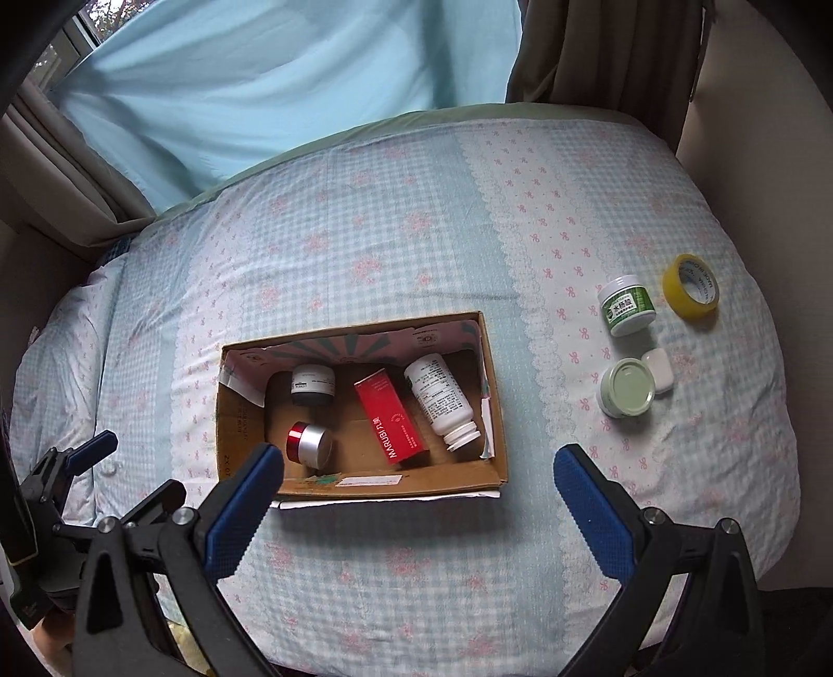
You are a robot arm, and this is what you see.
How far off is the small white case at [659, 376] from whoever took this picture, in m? 0.324
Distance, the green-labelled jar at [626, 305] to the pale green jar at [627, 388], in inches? 3.8
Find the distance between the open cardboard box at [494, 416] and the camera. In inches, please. 11.0
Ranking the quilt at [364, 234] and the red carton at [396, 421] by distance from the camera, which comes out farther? quilt
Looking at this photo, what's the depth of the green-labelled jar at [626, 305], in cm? 31.7
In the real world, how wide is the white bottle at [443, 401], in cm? 4.7
